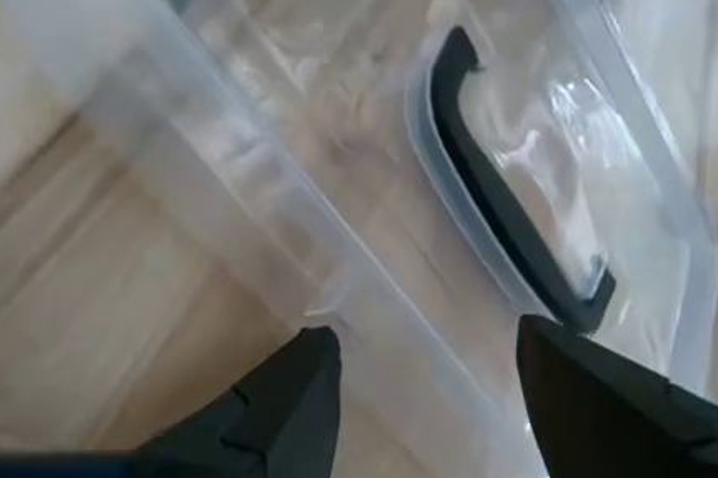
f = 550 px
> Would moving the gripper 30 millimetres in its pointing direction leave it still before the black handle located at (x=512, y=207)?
yes
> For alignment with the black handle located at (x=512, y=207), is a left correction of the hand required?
no
